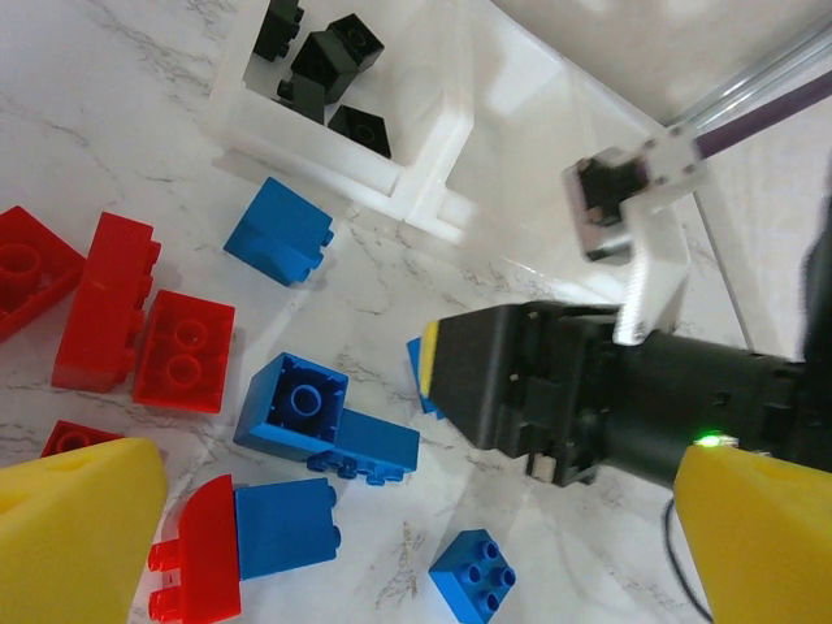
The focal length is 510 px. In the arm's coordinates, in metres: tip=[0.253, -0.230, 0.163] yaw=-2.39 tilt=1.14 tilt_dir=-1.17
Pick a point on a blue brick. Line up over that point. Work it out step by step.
Blue brick: at (287, 532)
Going straight down, the gripper lands at: (216, 521)
Gap right in the image: about 0.027 m
Gap up in the image: about -0.002 m
Image right, in the arm's axes = (cos(yaw), sin(yaw)) = (cos(-2.39), sin(-2.39)) = (-0.731, -0.683)
Image up, in the arm's axes = (-sin(yaw), cos(yaw)) = (0.683, -0.731)
Move = gap right * image right + gap up * image up = 0.027 * (-0.731, -0.683) + (-0.002) * (0.683, -0.731) = (-0.021, -0.017) m
New position = tip + move = (0.253, -0.230) + (-0.021, -0.017) = (0.232, -0.247) m
Length of the move = sqrt((-0.021)^2 + (-0.017)^2) = 0.027 m
Lined up already (within 0.02 m)? 0.027 >= 0.02, so no
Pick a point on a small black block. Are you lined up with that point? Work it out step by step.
Small black block: at (362, 126)
Going straight down, the gripper lands at: (216, 521)
Gap right in the image: about 0.042 m
Gap up in the image: about 0.230 m
Image right, in the arm's axes = (cos(yaw), sin(yaw)) = (cos(-2.39), sin(-2.39)) = (-0.731, -0.683)
Image up, in the arm's axes = (-sin(yaw), cos(yaw)) = (0.683, -0.731)
Move = gap right * image right + gap up * image up = 0.042 * (-0.731, -0.683) + 0.230 * (0.683, -0.731) = (0.126, -0.197) m
New position = tip + move = (0.253, -0.230) + (0.126, -0.197) = (0.379, -0.427) m
Length of the move = sqrt(0.126^2 + (-0.197)^2) = 0.234 m
Lined up (within 0.02 m)? 0.234 >= 0.02, so no
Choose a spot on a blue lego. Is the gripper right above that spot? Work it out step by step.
Blue lego: at (281, 233)
Going straight down, the gripper lands at: (216, 521)
Gap right in the image: about 0.004 m
Gap up in the image: about 0.129 m
Image right, in the arm's axes = (cos(yaw), sin(yaw)) = (cos(-2.39), sin(-2.39)) = (-0.731, -0.683)
Image up, in the arm's axes = (-sin(yaw), cos(yaw)) = (0.683, -0.731)
Move = gap right * image right + gap up * image up = 0.004 * (-0.731, -0.683) + 0.129 * (0.683, -0.731) = (0.085, -0.097) m
New position = tip + move = (0.253, -0.230) + (0.085, -0.097) = (0.338, -0.327) m
Length of the move = sqrt(0.085^2 + (-0.097)^2) = 0.129 m
Lined up (within 0.02 m)? 0.129 >= 0.02, so no
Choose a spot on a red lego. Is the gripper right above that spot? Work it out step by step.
Red lego: at (42, 267)
Going straight down, the gripper lands at: (216, 521)
Gap right in the image: about -0.079 m
Gap up in the image: about 0.083 m
Image right, in the arm's axes = (cos(yaw), sin(yaw)) = (cos(-2.39), sin(-2.39)) = (-0.731, -0.683)
Image up, in the arm's axes = (-sin(yaw), cos(yaw)) = (0.683, -0.731)
Move = gap right * image right + gap up * image up = -0.079 * (-0.731, -0.683) + 0.083 * (0.683, -0.731) = (0.114, -0.007) m
New position = tip + move = (0.253, -0.230) + (0.114, -0.007) = (0.367, -0.237) m
Length of the move = sqrt(0.114^2 + (-0.007)^2) = 0.114 m
Lined up (within 0.02 m)? 0.114 >= 0.02, so no
